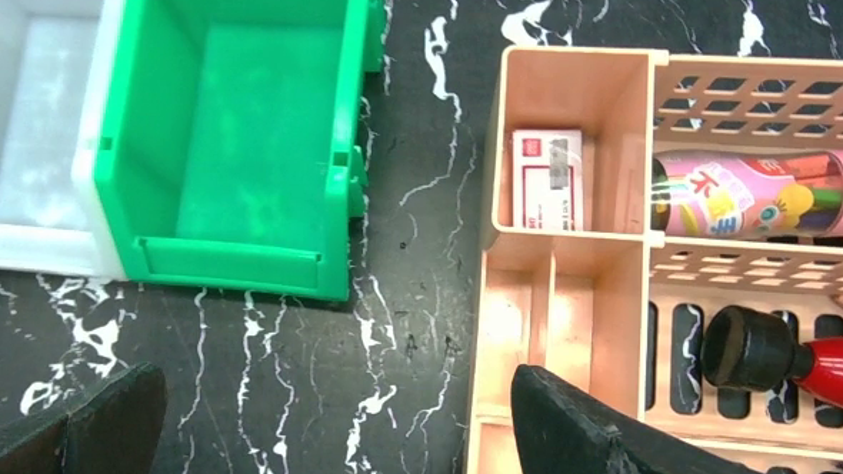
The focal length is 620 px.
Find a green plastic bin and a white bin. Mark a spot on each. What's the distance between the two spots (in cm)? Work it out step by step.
Green plastic bin: pixel (229, 176), depth ≈ 36.5 cm
White bin: pixel (10, 20), depth ≈ 38.0 cm
Gap across the image ≈ 17.2 cm
Depth gap = 38.0 − 36.5 = 1.5 cm
Distance = √(gap across the image² + depth gap²) = √(17.2² + 1.5²) = 17.3 cm
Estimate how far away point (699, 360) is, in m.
0.324
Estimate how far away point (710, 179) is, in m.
0.291
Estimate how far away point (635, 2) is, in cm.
36.0
